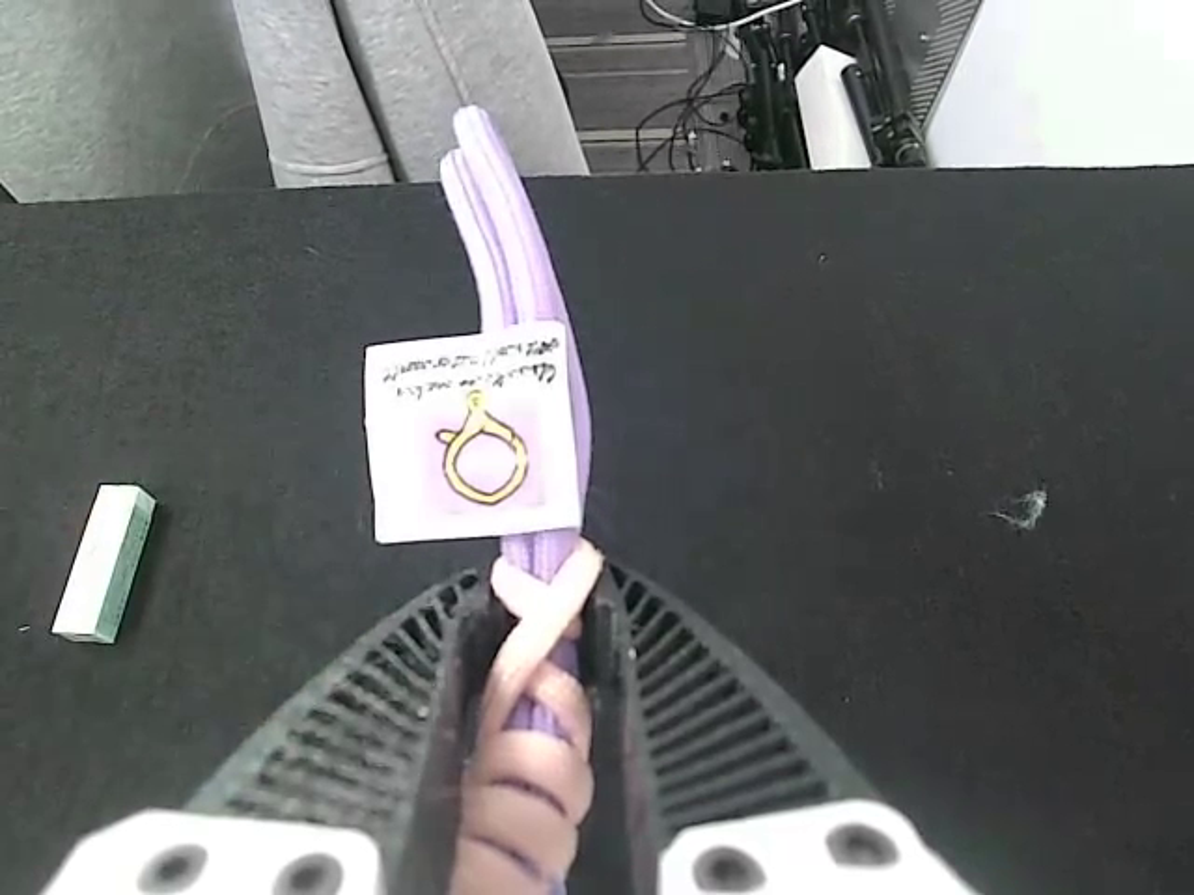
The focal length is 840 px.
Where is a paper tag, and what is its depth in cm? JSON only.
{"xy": [471, 427], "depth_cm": 13.1}
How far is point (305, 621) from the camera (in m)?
0.334
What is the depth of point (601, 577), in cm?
13.1
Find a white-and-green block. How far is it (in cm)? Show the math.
Pixel: (103, 560)
Opposite edges: (82, 639), (130, 483)
Size in the image = sqrt((130 - 82)**2 + (639 - 483)**2) = 163 px
Physical size ~ 6.3 cm
Depth = focal length * physical size / size in the image = 840 * 6.3 / 163 = 32.5 cm
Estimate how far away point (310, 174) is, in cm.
48.8
